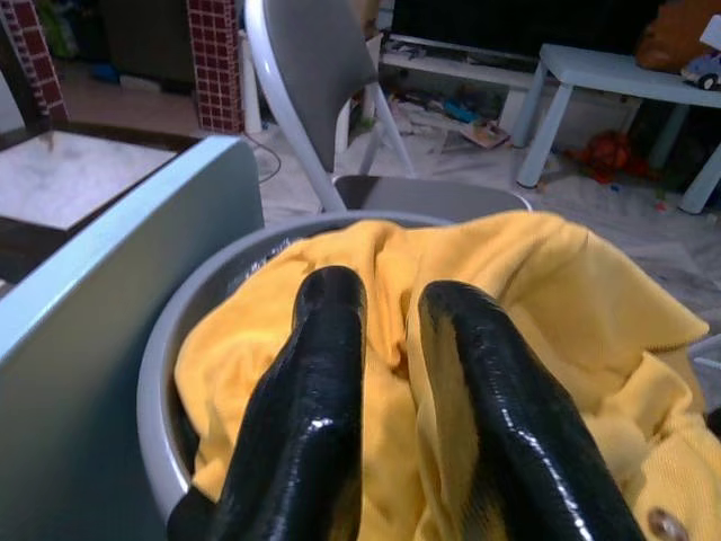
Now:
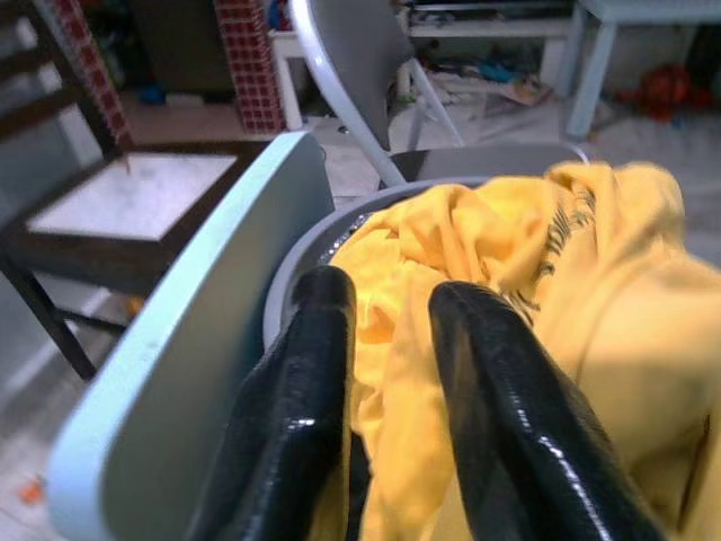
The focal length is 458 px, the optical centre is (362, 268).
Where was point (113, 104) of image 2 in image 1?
[48, 72]
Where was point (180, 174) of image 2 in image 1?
[110, 161]
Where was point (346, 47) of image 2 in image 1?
[301, 58]
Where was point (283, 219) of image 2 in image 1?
[195, 232]
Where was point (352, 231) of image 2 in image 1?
[269, 257]
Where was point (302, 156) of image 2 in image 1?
[231, 165]
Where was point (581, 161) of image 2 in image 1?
[526, 210]
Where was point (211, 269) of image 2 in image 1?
[81, 285]
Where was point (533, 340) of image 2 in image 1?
on the gripper
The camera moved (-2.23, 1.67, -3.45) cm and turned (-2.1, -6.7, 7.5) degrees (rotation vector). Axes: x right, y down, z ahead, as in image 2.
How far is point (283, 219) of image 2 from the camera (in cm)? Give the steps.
In image 1: (195, 232)
Lens distortion: small
With the camera's turn undone = (195, 232) rotated by (2.1, 6.7, -7.5) degrees = (249, 235)
Shift in x = 249 - 283 = -34 px
Pixels from centre = 249 - 362 = -113 px
Depth = (focal length * move right - pixels from centre * move ahead) / shift = (458 * (-2.23) - (-113) * (-3.45)) / (-34) = (-1021.34 - 389.85) / (-34) = -1411.19 / (-34) = 41.5 cm
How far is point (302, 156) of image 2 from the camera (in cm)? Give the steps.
In image 1: (231, 165)
Lens distortion: small
With the camera's turn undone = (231, 165) rotated by (2.1, 6.7, -7.5) degrees = (273, 165)
Shift in x = 273 - 302 = -29 px
Pixels from centre = 273 - 362 = -89 px
Depth = (focal length * move right - pixels from centre * move ahead) / shift = (458 * (-2.23) - (-89) * (-3.45)) / (-29) = (-1021.34 - 307.05) / (-29) = -1328.39 / (-29) = 45.8 cm
